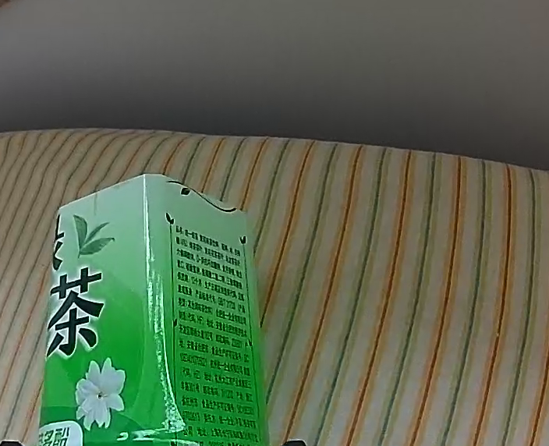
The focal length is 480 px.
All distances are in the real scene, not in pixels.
Judging from the image, how far is the spot at (235, 48) from the spot at (317, 284)?
Answer:
11.1 cm.
I want to know how far the spot at (348, 72) is from the camera.
Answer:
19.9 cm.
Which one's further back, the spot at (390, 239) or the spot at (310, 142)?
Answer:
The spot at (310, 142).
The spot at (235, 48) and the spot at (497, 326): which of them is farther from the lens?
Answer:
The spot at (235, 48).
From where this photo was taken, how far away is the spot at (440, 46)?
Answer:
17.2 cm.
how far the spot at (497, 326) from the spot at (390, 239)
Answer:
4.5 cm.
